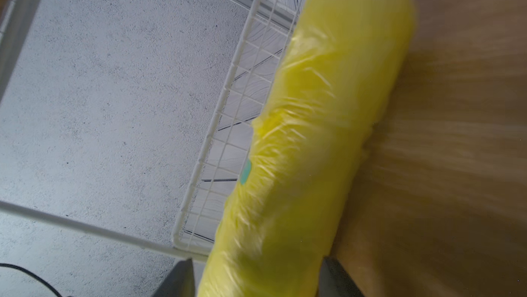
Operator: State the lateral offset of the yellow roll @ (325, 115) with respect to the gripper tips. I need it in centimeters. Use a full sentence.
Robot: The lateral move that lines the hand up with the yellow roll @ (325, 115) is 2.5 centimeters to the right.
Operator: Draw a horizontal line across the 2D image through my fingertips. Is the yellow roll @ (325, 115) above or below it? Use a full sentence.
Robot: In the 2D image, the yellow roll @ (325, 115) is above the fingertips.
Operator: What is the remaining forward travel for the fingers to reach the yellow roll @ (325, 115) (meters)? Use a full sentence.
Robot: The along-axis distance from the fingertips to the yellow roll @ (325, 115) works out to 0.027 meters.
